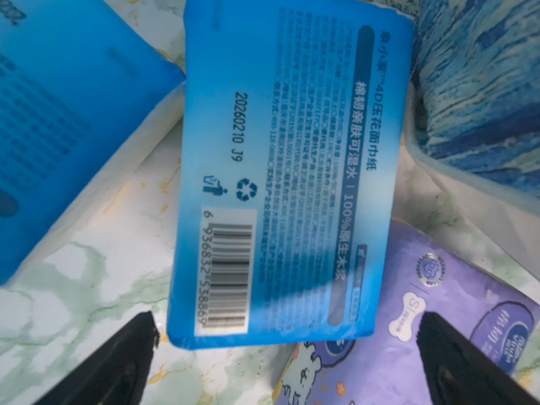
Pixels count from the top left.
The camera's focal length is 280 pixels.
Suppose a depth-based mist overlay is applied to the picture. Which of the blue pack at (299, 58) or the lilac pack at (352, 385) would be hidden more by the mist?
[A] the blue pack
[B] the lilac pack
B

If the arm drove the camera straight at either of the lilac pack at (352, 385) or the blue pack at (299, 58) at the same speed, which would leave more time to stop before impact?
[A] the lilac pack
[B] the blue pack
A

